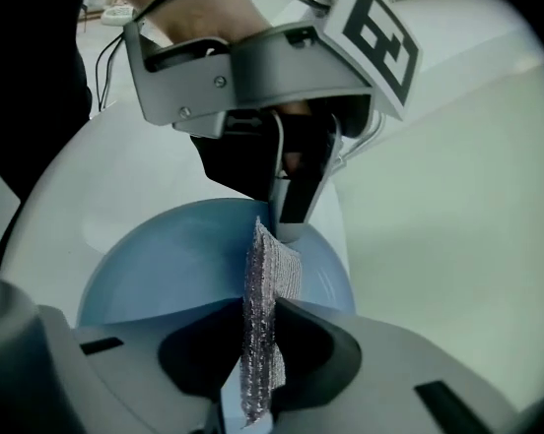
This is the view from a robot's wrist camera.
Along the optical axis, the surface at (384, 205) is offset behind the surface at (381, 280) by 75 millimetres.
The surface at (215, 132) is at a depth of 85 millimetres.
The image puts the surface at (317, 214) at a depth of 383 millimetres.
